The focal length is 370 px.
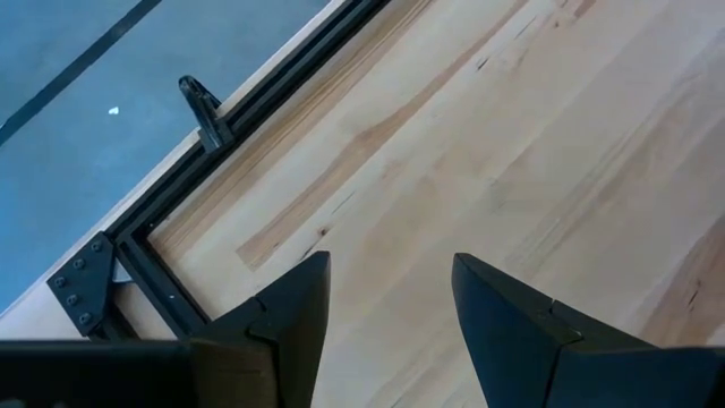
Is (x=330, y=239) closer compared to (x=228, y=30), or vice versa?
(x=330, y=239)

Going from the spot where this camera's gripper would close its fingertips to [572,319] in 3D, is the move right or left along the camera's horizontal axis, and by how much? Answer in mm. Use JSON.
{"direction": "right", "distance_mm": 27}

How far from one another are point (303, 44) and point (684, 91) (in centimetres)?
32.0

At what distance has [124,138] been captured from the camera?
4.479ft

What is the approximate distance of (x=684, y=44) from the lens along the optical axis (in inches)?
11.79

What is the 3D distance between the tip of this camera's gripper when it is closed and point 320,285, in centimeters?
2.9

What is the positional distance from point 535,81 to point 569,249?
0.472ft

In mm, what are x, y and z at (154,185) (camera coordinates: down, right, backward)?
(-19, -183, -318)

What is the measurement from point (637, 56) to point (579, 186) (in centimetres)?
12.6

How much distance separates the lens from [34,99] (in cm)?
146.5

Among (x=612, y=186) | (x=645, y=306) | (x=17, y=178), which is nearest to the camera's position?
(x=645, y=306)

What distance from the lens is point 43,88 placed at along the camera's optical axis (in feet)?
4.823

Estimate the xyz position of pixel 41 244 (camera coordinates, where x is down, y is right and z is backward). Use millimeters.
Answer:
(135, -1179, -1322)

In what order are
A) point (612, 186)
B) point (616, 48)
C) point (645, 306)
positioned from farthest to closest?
point (616, 48), point (612, 186), point (645, 306)

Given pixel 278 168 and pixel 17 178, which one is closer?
pixel 278 168

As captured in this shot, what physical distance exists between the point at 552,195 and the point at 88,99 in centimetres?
173.1

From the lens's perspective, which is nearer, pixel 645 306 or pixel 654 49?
pixel 645 306

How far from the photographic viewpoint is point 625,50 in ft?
1.001

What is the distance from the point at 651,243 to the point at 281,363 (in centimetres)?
30.7

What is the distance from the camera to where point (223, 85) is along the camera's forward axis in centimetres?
135.2

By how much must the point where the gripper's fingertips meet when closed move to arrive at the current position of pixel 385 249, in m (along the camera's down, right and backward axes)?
(0.015, 0.007, -0.186)

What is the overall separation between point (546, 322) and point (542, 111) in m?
0.284

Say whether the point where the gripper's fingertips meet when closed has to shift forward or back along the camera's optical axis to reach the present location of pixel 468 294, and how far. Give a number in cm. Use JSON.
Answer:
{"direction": "back", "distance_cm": 1.8}

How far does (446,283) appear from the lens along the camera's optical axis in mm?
284

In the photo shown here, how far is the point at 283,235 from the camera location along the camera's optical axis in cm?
31.0

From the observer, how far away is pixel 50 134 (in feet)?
4.653

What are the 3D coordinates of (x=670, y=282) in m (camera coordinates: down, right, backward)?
(0.055, 0.221, -0.263)
